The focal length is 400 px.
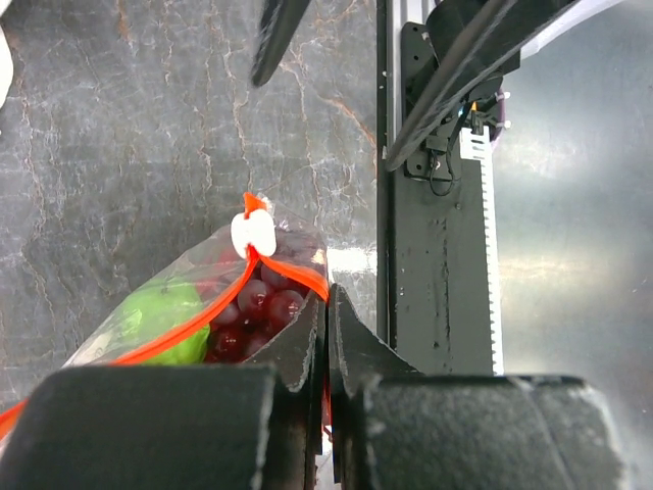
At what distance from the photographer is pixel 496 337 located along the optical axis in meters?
0.45

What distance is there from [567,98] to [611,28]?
165 millimetres

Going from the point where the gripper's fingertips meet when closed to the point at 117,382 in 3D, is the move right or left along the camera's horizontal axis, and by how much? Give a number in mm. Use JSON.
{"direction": "left", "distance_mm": 17}

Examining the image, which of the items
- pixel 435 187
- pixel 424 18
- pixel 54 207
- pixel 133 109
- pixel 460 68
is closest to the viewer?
pixel 460 68

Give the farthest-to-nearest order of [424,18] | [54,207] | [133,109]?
[424,18] → [133,109] → [54,207]

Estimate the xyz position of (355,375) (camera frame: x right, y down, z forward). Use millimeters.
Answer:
(4, 23, 73)

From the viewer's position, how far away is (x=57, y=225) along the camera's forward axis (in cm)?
35.2

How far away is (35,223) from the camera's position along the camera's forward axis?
34.7 centimetres

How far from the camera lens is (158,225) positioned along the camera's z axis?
37.4 cm

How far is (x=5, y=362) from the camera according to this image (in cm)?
32.3

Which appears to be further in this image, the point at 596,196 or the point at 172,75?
the point at 596,196

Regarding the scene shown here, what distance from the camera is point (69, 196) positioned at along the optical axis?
14.12 inches

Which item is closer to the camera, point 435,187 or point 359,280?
point 359,280

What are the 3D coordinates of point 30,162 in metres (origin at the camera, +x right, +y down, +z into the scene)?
(-0.271, -0.075, 0.355)

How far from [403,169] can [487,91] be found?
11.8 centimetres

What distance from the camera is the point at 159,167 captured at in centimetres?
38.4

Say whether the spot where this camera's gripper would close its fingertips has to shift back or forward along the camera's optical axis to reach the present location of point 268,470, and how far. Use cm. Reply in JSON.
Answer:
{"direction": "back", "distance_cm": 11.0}

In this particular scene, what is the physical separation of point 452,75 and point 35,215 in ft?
1.22

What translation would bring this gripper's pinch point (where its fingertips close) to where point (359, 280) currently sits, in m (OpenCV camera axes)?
(0.030, 0.016, 0.267)

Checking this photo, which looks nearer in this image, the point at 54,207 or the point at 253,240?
the point at 253,240

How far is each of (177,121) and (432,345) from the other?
0.35 m

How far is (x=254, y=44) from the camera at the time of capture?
435 mm

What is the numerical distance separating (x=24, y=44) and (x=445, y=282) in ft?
1.57

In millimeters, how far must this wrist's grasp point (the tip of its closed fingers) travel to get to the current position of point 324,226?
271

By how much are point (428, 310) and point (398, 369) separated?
14.40 inches

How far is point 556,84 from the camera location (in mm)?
544

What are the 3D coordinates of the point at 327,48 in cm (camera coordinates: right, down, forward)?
(-0.6, -22.8, 45.9)
